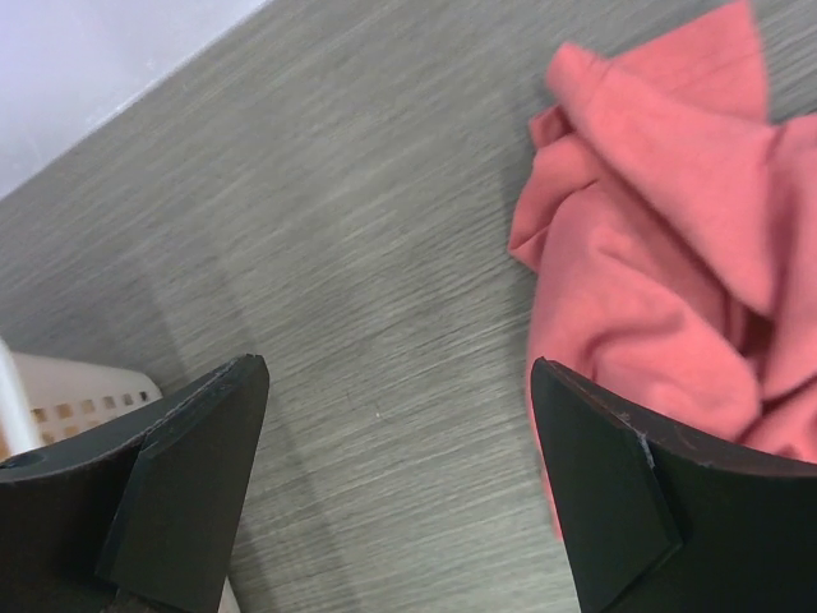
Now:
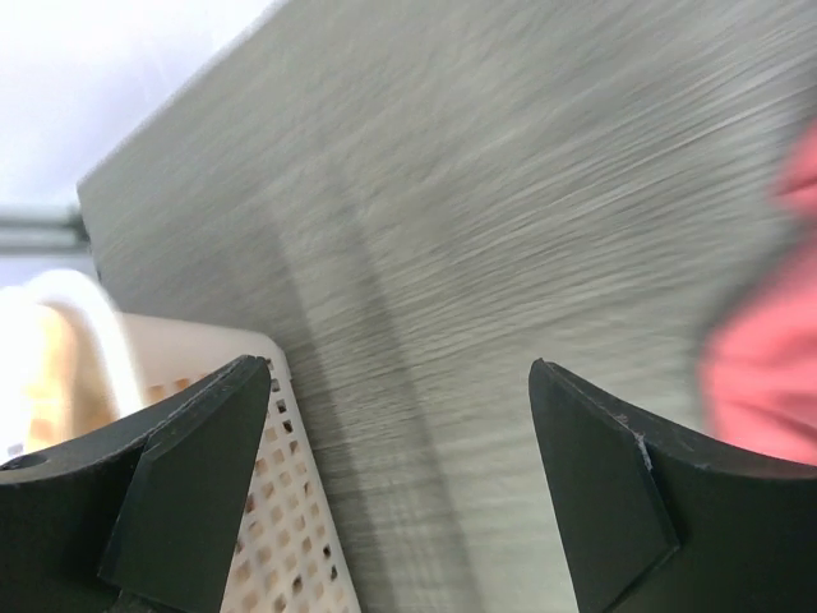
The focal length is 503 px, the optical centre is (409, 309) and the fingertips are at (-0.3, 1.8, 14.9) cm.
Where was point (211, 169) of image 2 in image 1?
[85, 232]
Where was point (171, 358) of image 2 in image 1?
[55, 387]
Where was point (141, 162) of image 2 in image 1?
[8, 229]
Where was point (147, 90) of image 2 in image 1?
[18, 166]
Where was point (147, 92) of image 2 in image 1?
[18, 168]
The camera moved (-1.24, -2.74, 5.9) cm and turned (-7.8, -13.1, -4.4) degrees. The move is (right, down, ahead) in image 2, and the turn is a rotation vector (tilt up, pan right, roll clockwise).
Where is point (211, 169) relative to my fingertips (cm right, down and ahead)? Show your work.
Same point in image 1: (85, 232)
Lens distortion: small, but the point shifts too little to triangulate reliably
Depth by eye ~ 28.1 cm
Right of the camera ~ -11.2 cm
Down from the camera ~ -7.9 cm
From the fingertips = (right, down, depth) - fingertips = (-11.2, -7.9, 28.1) - (-0.3, 1.8, 14.9) = (-10.9, -9.7, 13.2) cm
Between the fingers? no
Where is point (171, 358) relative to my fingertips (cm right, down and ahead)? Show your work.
Same point in image 1: (55, 387)
Lens distortion: small
Corrected for the turn = (55, 387) rotated by (7.8, 13.1, 4.4) degrees = (206, 293)
Parallax in y = 293 - 358 = -65 px
Pixels from centre = 293 - 309 = -16 px
Depth = (focal length * move down - pixels from centre * move ahead) / parallax = (503 * (-2.74) - (-16) * 5.9) / (-65) = (-1378.22 - (-94.4)) / (-65) = -1283.82 / (-65) = 19.8 cm
Right of the camera = (x - centre x) * depth / focal length = (171 - 409) * 19.8 / 503 = -9.4 cm
Down from the camera = (y - centre y) * depth / focal length = (358 - 309) * 19.8 / 503 = 1.9 cm
From the fingertips = (right, down, depth) - fingertips = (-9.4, 1.9, 19.8) - (-0.3, 1.8, 14.9) = (-9.1, 0.1, 4.9) cm
Between the fingers? no
